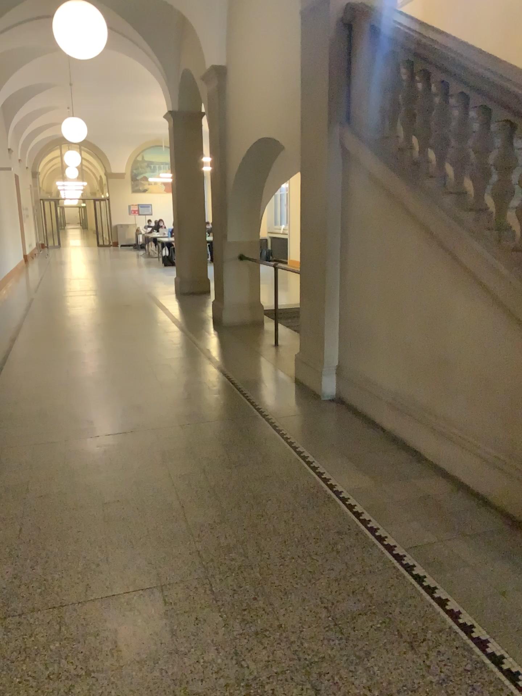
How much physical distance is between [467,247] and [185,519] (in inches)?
80.5

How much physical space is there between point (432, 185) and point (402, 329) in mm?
920

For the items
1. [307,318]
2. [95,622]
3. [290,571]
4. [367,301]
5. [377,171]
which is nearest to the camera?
[95,622]

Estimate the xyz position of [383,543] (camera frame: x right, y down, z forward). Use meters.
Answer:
(0.57, 0.94, 2.67)

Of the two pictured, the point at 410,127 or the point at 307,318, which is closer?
the point at 410,127

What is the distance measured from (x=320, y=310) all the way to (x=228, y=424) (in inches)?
48.7

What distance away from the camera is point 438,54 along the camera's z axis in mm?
3195

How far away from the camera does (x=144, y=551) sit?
2641mm

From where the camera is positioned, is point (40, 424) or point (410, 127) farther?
point (40, 424)

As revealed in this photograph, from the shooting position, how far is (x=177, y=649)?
2.05 m

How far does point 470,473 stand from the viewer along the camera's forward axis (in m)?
3.15

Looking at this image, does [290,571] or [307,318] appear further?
[307,318]

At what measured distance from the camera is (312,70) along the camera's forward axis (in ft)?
14.6

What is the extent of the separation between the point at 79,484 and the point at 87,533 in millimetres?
558

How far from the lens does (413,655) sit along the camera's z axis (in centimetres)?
202

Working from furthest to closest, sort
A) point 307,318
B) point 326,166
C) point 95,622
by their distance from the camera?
point 307,318
point 326,166
point 95,622

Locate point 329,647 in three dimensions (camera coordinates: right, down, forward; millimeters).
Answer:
(247, 1095, 2057)

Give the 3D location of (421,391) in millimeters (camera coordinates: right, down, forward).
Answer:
(1015, 322, 3621)

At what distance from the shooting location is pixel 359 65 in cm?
405

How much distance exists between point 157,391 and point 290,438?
4.83 feet

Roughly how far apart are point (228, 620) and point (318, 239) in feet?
10.5

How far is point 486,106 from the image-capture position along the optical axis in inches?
119

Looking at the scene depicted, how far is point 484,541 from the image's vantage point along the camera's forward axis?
8.80ft
